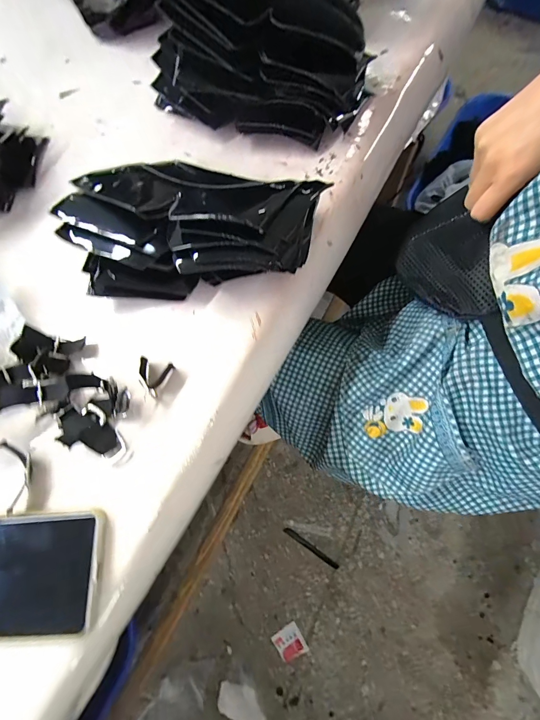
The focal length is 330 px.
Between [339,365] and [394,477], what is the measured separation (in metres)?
0.13

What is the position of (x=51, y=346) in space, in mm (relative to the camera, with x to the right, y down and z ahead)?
(-178, -11, 269)

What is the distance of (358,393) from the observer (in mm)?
348

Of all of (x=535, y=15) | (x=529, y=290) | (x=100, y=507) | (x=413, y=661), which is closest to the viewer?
(x=529, y=290)

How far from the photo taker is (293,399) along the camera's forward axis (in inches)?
15.62

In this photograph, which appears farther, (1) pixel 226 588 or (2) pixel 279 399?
(1) pixel 226 588

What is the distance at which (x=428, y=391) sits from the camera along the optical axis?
13.03 inches

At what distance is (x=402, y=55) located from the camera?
35.9cm

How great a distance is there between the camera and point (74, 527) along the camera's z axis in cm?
23.8

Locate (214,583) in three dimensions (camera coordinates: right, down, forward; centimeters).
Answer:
(-13.3, 54.1, 80.0)

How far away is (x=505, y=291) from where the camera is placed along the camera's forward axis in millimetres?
227

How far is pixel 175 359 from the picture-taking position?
0.898ft

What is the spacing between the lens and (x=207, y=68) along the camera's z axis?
0.980ft

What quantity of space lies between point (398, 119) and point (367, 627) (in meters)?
0.98

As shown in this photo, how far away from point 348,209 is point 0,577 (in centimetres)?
40.9

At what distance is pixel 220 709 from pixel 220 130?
1.09m

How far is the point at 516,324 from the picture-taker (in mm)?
227

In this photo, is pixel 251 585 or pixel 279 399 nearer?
pixel 279 399

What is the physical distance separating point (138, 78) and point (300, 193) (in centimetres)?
28.3

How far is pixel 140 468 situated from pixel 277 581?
2.381 feet

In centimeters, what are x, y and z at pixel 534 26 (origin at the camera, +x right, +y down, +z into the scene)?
(101.6, -127.8, 126.6)

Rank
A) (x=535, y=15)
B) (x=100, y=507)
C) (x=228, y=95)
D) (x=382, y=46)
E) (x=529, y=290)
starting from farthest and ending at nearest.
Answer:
(x=535, y=15)
(x=382, y=46)
(x=228, y=95)
(x=100, y=507)
(x=529, y=290)

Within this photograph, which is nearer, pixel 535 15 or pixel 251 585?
pixel 251 585
